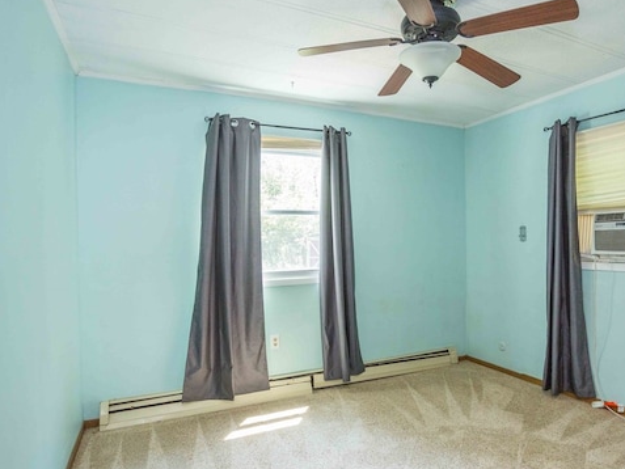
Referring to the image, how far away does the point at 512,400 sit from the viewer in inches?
111

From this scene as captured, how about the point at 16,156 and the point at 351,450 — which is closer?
the point at 16,156

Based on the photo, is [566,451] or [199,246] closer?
[566,451]

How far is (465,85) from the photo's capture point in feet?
9.42

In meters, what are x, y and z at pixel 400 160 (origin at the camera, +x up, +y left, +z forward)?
(0.70, -0.85, 3.68)

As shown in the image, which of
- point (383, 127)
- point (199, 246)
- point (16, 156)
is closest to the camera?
point (16, 156)

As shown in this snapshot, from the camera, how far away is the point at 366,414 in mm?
2737

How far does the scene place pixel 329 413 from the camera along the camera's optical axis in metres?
2.80

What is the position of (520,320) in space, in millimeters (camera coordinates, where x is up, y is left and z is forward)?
(-765, -1863, 3283)

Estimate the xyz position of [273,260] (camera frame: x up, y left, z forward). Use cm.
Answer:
(-22, 31, 329)

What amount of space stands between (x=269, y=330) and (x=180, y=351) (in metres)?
0.67

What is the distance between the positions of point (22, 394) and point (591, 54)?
337 cm

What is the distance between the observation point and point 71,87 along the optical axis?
2.66m

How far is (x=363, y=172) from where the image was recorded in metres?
3.54

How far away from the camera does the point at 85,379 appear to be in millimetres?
2760

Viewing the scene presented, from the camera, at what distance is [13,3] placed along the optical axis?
1.58 meters

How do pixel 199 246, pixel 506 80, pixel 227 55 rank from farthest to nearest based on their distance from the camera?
pixel 199 246 > pixel 227 55 > pixel 506 80

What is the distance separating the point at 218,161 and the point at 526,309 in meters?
2.83

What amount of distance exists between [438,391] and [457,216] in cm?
174

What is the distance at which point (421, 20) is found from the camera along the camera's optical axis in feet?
5.04

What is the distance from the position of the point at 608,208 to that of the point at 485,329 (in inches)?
62.5

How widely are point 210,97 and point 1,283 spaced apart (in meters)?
2.10

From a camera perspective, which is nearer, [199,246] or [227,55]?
[227,55]
